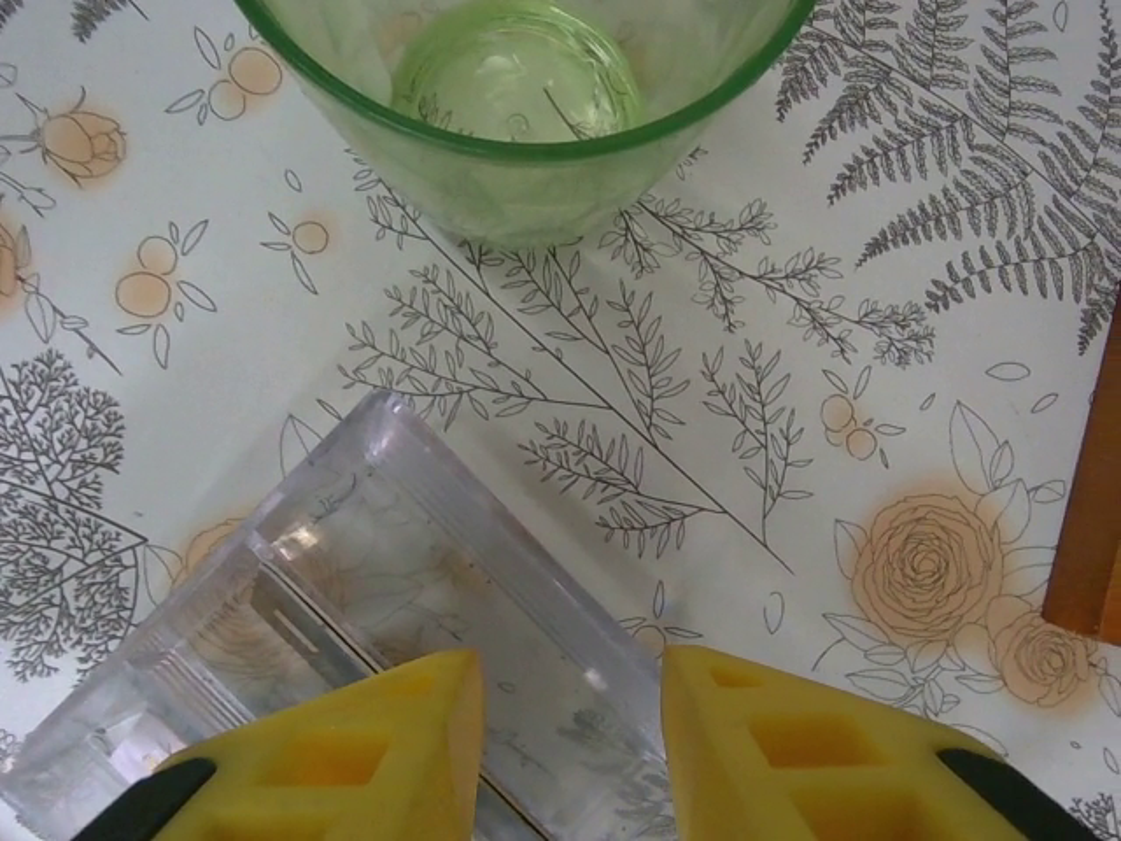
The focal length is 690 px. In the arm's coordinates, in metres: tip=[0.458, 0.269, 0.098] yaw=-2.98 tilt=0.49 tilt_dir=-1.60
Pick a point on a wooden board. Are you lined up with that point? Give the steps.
Wooden board: pixel (1083, 591)
Spot straight below the gripper: (538, 577)
Error right in the picture ≈ 0.140 m
Error up in the picture ≈ -0.007 m
Picture right, in the arm's axes = (cos(yaw), sin(yaw)) = (cos(-2.98), sin(-2.98)) = (-0.987, -0.161)
Picture up, in the arm's axes = (-sin(yaw), cos(yaw)) = (0.161, -0.987)
Move = error right × picture right + error up × picture up = 0.140 × (-0.987, -0.161) + (-0.007) × (0.161, -0.987) = (-0.139, -0.016) m
New position = tip + move = (0.458, 0.269) + (-0.139, -0.016) = (0.319, 0.253) m
Distance to move = √((-0.139)² + (-0.016)²) = 0.140 m
Lined up (within 0.02 m)? 0.140 ≥ 0.02, so no
